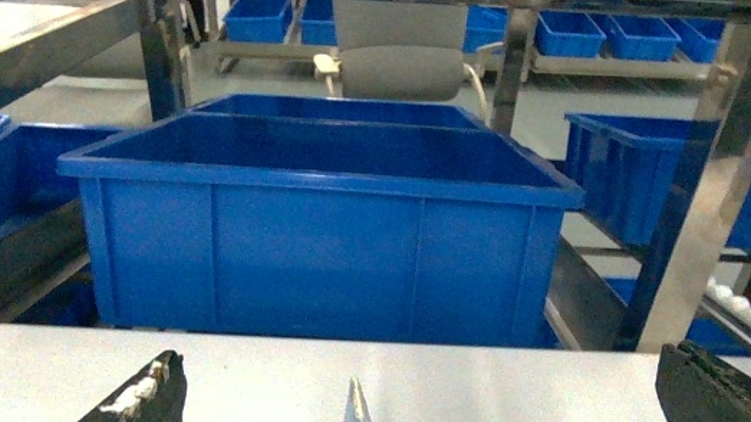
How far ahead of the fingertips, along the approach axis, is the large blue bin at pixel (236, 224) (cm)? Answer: 38 centimetres
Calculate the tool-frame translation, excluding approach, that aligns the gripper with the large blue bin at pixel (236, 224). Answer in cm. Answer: 13 centimetres to the left, 19 centimetres down
